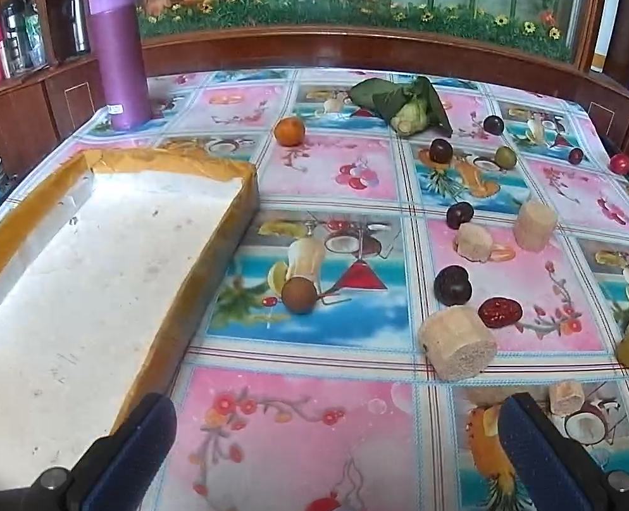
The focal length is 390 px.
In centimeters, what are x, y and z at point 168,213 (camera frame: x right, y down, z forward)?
(-12.4, -3.7, 31.3)

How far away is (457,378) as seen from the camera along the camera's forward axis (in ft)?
0.646

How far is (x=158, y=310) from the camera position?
0.237m

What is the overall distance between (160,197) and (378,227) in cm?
19.3

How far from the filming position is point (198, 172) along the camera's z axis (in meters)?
0.313

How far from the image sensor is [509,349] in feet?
0.701

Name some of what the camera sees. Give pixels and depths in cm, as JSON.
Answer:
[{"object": "purple bottle", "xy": [119, 49], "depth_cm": 40.9}, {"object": "red date", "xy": [500, 312], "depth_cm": 21.9}, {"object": "brown fruit", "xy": [298, 295], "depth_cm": 22.7}, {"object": "dark plum", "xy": [452, 285], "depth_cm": 23.1}]

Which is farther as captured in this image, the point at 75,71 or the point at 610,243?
the point at 75,71

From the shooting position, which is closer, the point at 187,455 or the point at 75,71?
the point at 187,455

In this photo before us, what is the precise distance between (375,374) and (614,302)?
0.682 ft

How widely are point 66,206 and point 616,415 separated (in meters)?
0.458

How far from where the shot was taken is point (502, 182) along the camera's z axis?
363mm

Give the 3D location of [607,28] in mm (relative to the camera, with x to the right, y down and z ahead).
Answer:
(1141, -945, 1019)

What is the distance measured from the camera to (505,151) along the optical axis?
0.375m

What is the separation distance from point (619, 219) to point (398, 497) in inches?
14.68

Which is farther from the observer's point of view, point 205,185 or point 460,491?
point 205,185

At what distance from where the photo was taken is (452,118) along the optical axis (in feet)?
1.567

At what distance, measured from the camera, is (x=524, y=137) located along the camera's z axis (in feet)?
1.496
